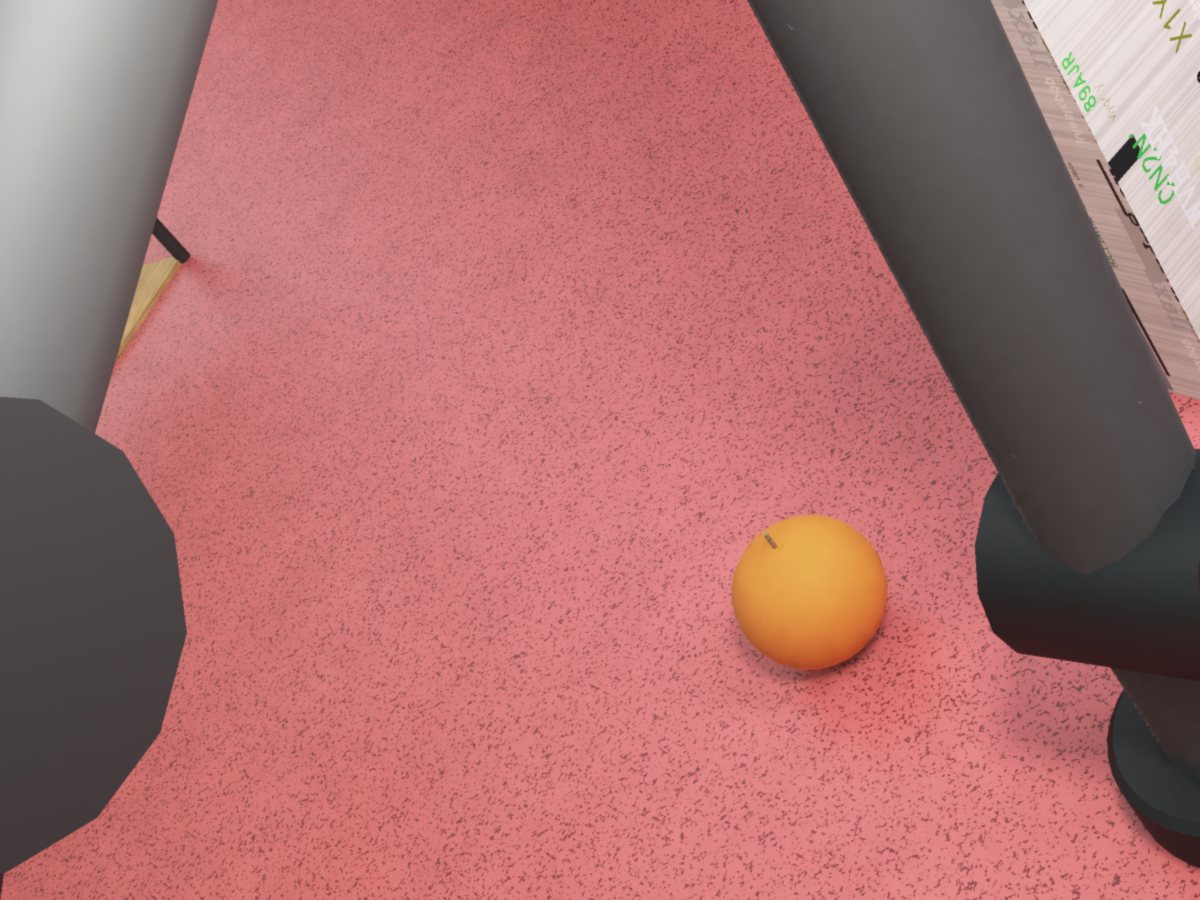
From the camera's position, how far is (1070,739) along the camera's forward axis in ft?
2.828

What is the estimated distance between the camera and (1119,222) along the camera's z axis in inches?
34.76

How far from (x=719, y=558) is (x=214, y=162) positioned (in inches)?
39.61

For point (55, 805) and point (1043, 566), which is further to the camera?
point (1043, 566)

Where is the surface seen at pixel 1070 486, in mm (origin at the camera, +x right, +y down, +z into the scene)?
(162, 13, 668)

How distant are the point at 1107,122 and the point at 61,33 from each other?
58.3cm

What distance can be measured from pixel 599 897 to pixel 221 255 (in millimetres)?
949

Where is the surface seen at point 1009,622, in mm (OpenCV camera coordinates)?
(154, 65, 730)

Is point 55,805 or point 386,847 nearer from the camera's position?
point 55,805

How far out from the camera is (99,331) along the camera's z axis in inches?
14.63

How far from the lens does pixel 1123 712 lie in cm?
81.1

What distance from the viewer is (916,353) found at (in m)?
1.107

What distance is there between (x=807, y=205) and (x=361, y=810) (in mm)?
486

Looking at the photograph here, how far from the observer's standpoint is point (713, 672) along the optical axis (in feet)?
3.341

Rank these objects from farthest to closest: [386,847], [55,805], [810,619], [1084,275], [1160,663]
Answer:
[386,847]
[810,619]
[1160,663]
[1084,275]
[55,805]

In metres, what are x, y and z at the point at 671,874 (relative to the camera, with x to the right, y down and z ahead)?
(0.034, 0.205, 0.937)

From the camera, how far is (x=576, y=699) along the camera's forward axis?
3.490 feet

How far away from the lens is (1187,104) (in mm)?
870

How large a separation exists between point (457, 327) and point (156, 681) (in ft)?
3.507

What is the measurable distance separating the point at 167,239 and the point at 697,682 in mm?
924

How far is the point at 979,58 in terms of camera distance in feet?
1.918

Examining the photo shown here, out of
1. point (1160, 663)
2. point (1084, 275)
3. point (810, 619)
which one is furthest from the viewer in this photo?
point (810, 619)

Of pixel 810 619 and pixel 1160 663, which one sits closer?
pixel 1160 663
